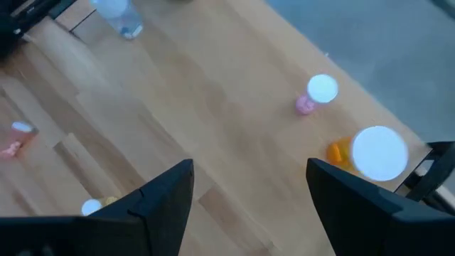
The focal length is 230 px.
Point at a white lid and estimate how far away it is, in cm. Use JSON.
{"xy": [378, 146], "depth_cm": 19.1}
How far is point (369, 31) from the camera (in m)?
1.319
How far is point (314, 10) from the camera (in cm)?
135.0
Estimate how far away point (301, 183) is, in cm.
25.2
